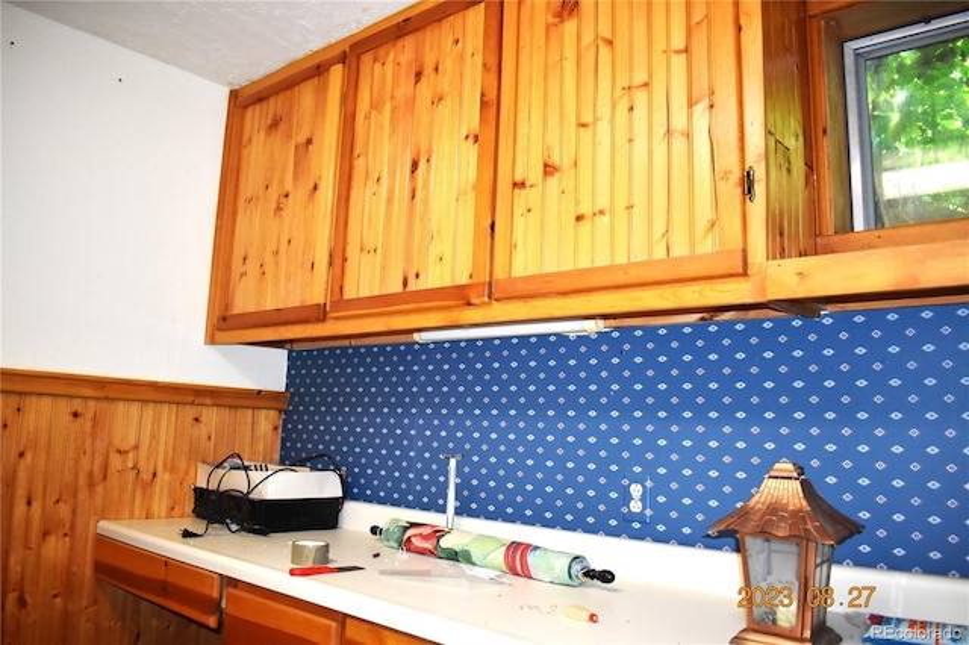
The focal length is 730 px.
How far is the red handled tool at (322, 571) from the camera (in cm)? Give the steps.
Edges: (289, 572), (364, 568)
Physical size across the view ≈ 17.9 cm
Size in pixels = √((364 - 289)² + (572 - 568)²) = 75 px
Distance = focal length × physical size / size in pixels = 730 × 17.9 / 75 = 174.2 cm
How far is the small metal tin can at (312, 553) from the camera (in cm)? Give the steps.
Edges: (290, 553), (329, 553)
Physical size across the view ≈ 9.7 cm
Size in pixels = 329 - 290 = 39 px
Distance = focal length × physical size / size in pixels = 730 × 9.7 / 39 = 181.6 cm
